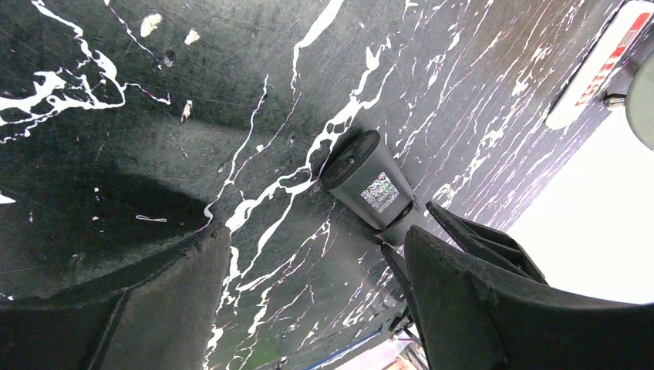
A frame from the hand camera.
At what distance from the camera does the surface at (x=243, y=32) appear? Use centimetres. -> 11 cm
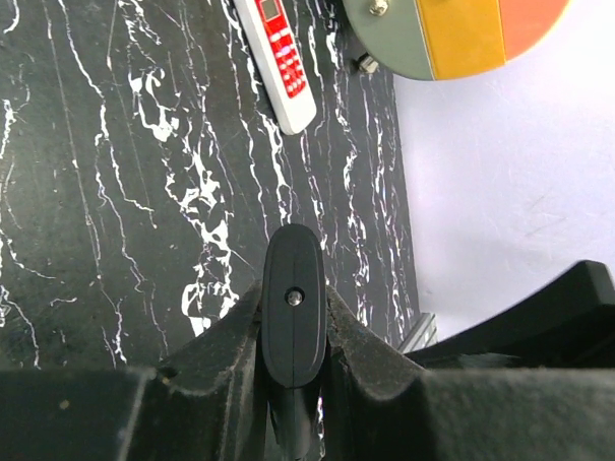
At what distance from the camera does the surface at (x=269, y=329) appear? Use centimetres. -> 9 cm
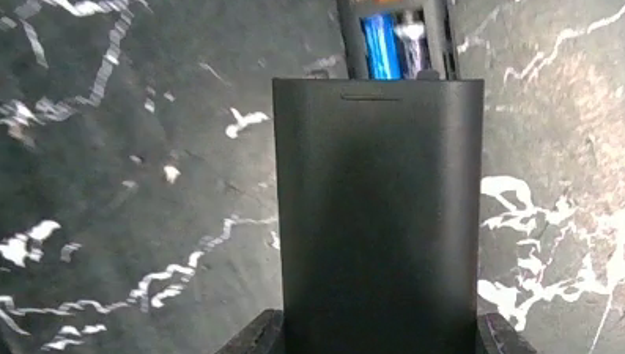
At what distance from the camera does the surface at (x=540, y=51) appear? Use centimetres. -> 23 cm
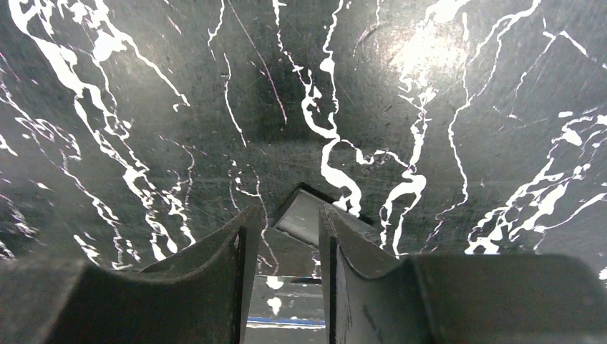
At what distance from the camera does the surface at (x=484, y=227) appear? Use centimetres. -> 21 cm
